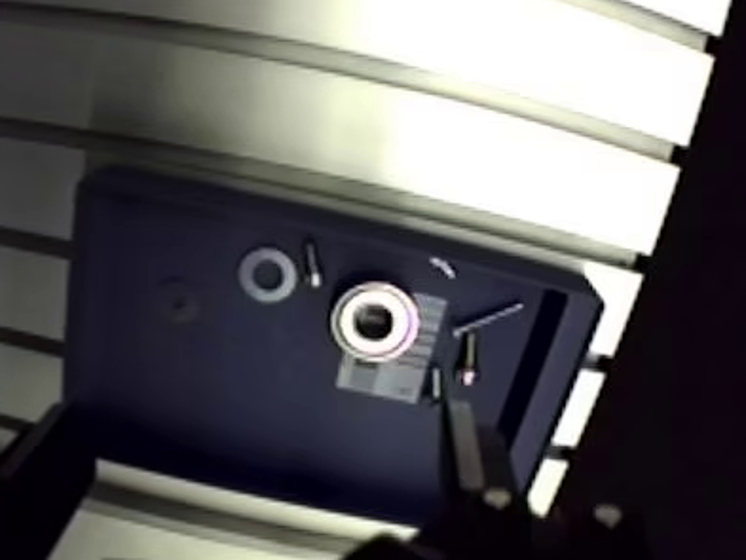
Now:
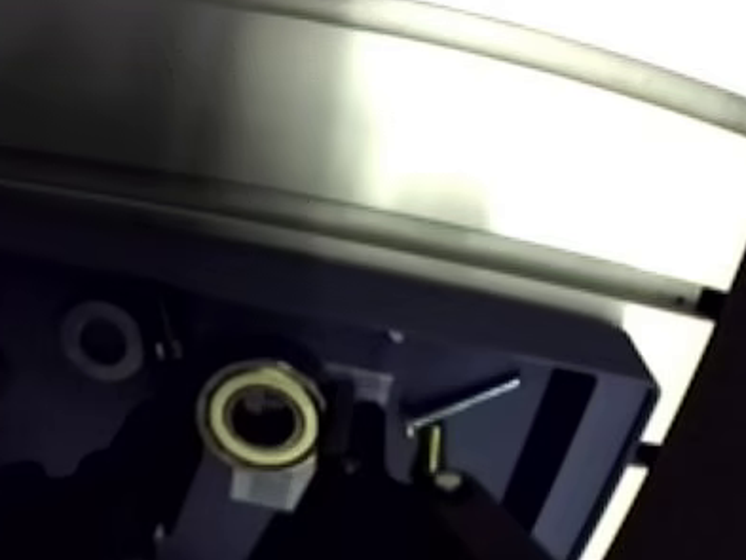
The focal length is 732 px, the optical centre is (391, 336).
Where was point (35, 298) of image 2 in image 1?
[223, 247]
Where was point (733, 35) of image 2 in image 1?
[648, 101]
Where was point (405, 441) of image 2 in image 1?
[453, 342]
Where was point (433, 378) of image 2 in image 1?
[471, 302]
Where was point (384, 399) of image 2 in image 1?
[441, 316]
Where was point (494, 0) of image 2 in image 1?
[511, 83]
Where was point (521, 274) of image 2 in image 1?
[523, 242]
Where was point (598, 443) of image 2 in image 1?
[567, 345]
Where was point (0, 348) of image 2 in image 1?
[192, 280]
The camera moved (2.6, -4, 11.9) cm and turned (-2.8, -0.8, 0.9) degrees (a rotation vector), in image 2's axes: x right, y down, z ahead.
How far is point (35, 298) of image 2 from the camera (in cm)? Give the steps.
In image 1: (223, 247)
Lens distortion: too large to triangulate
Depth by eye ~ 17.2 cm
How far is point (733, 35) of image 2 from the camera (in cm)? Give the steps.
In image 1: (648, 101)
Lens distortion: too large to triangulate
Depth by eye ~ 14.6 cm
